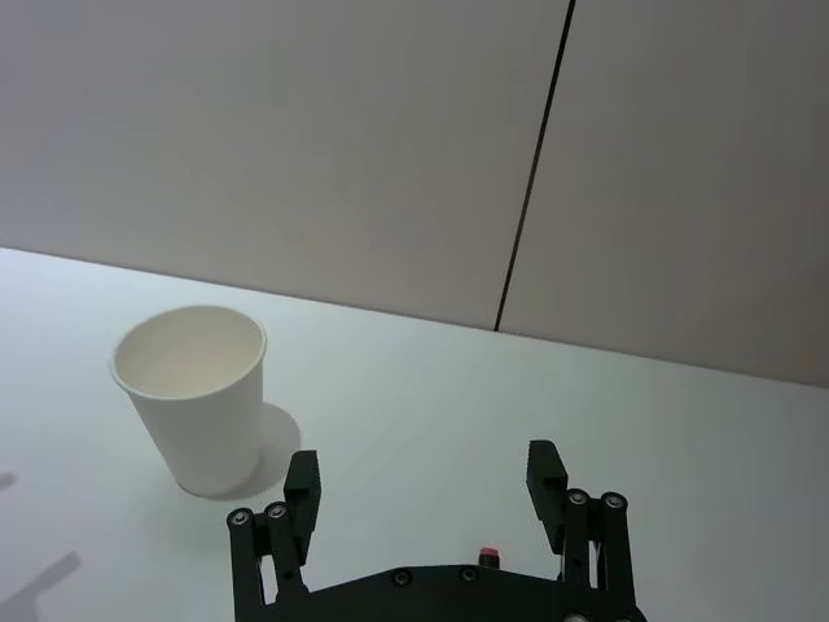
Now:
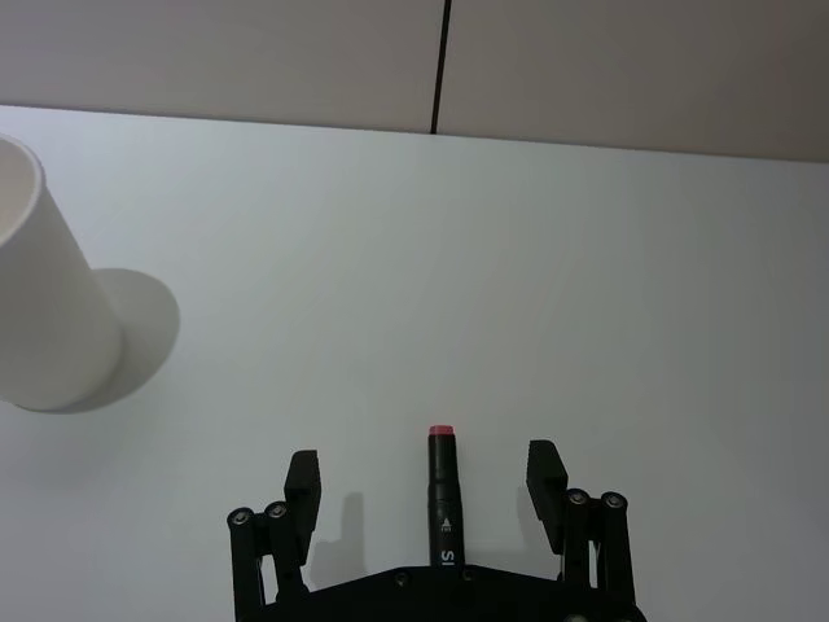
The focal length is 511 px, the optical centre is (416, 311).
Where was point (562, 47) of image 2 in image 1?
[597, 280]
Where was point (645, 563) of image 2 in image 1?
out of view
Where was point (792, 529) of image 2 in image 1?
out of view
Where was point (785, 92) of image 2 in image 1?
[772, 327]
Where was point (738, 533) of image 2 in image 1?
out of view
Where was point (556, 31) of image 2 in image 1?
[593, 270]
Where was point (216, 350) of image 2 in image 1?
hidden
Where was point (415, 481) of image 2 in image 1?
hidden
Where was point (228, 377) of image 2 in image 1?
hidden
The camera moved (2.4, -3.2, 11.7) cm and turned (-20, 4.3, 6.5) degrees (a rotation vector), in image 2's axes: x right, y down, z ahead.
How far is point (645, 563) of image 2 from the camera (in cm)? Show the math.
Match in image 1: out of view, so can't triangulate
Depth by eye ≈ 27.9 cm
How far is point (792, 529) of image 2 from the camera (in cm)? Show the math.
Match in image 1: out of view, so can't triangulate
Depth by eye ≈ 29.5 cm
